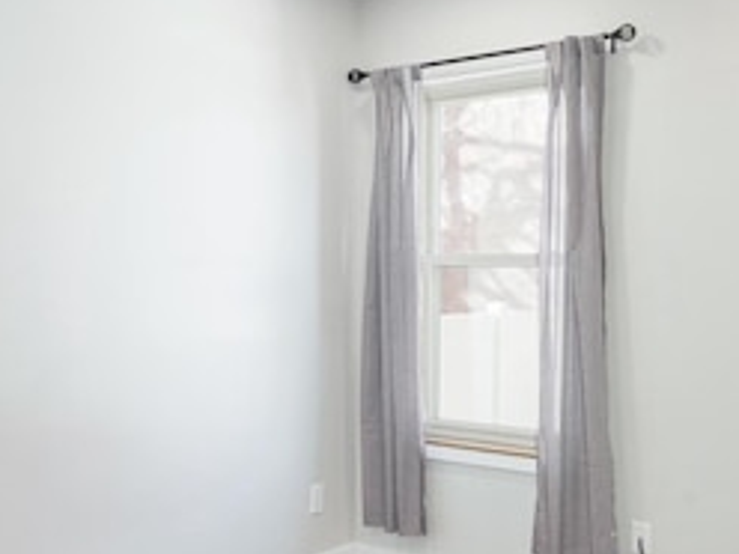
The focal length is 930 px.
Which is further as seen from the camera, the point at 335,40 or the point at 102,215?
the point at 335,40

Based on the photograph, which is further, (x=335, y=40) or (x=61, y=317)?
(x=335, y=40)

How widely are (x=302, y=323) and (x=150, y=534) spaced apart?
1.11 meters

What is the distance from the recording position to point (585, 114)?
3476mm

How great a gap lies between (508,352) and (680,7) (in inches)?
58.8

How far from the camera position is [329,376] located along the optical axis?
13.5 feet

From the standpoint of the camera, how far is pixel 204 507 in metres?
3.52

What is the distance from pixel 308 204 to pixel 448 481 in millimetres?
1331

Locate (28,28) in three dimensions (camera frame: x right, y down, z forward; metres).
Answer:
(-1.07, -0.77, 2.95)

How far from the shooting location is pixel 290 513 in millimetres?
3902

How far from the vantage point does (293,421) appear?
3926mm

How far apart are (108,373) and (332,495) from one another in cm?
134

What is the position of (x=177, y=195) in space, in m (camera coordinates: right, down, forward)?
(-0.71, -0.30, 3.45)

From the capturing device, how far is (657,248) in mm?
3398

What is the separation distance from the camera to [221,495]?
359 cm

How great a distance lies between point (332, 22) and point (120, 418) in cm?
199

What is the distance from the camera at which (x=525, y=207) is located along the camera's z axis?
3.87 m

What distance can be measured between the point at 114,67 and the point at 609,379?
2.10 metres

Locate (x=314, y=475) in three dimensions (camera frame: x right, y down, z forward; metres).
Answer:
(-0.24, 0.87, 4.02)

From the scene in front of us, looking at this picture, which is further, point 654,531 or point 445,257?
point 445,257

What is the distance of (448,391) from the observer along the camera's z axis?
161 inches
